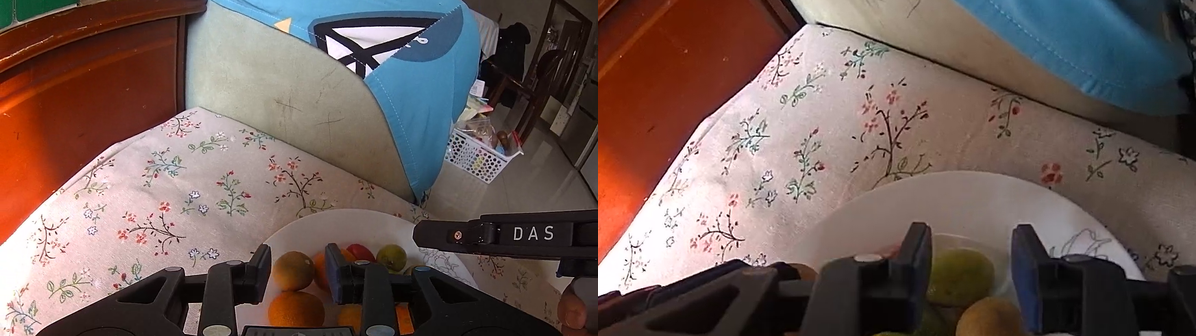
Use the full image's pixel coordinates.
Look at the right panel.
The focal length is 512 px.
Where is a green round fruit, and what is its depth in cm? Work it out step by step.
Position in the image: (961, 274)
Edge pixels: (957, 309), (967, 248)
Size in the image = √((967 − 957)² + (309 − 248)²) = 62 px
Physical size ≈ 2.4 cm
Distance from the camera = focal length × physical size / size in the image = 512 × 2.4 / 62 = 19.8 cm
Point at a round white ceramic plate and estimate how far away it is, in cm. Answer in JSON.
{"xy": [973, 194], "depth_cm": 22.2}
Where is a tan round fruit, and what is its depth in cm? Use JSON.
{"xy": [992, 332], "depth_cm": 16.3}
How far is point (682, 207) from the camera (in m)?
0.336
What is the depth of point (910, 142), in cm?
27.4
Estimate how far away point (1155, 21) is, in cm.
20.6
